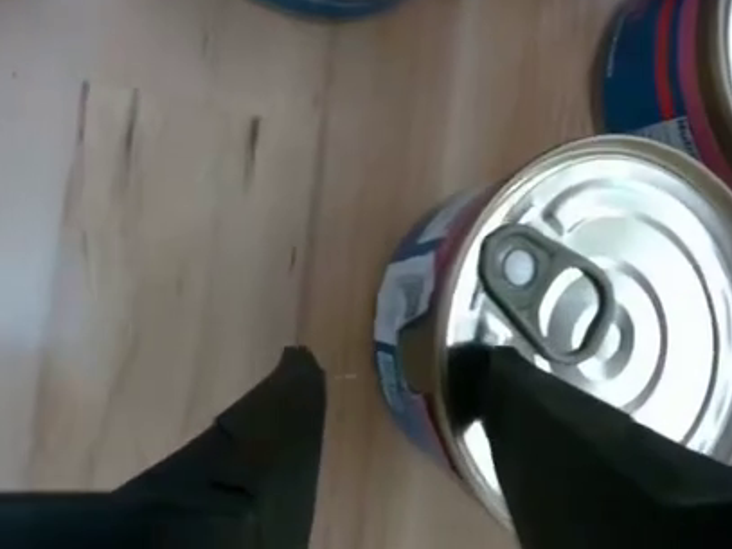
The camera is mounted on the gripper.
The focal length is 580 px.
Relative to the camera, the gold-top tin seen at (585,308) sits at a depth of 11.3 centimetres.
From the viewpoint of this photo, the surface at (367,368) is 14.1 centimetres away.
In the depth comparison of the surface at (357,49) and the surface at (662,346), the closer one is the surface at (662,346).
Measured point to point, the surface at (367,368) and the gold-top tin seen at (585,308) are 5.3 centimetres apart.
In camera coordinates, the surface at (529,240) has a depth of 10.7 centimetres.
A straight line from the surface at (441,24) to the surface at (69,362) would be 12.0 centimetres long.
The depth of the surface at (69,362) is 11.7 centimetres.
